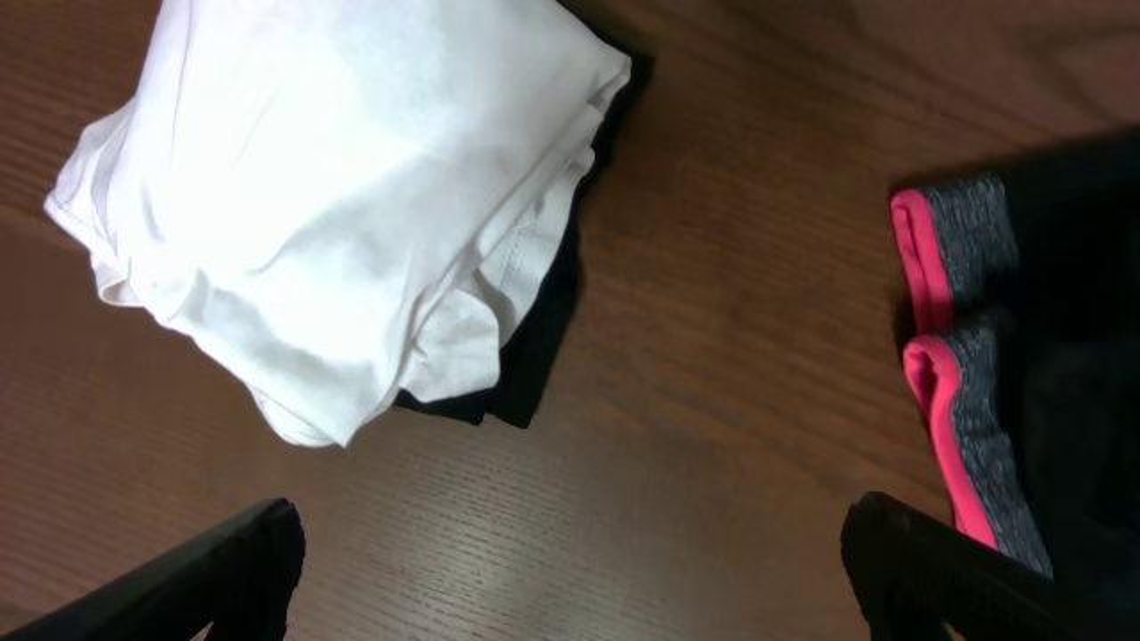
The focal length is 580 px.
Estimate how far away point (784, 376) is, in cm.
29.4
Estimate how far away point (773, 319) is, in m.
0.295
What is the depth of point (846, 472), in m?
0.292
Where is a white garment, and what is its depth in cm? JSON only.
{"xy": [310, 202], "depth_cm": 22.0}
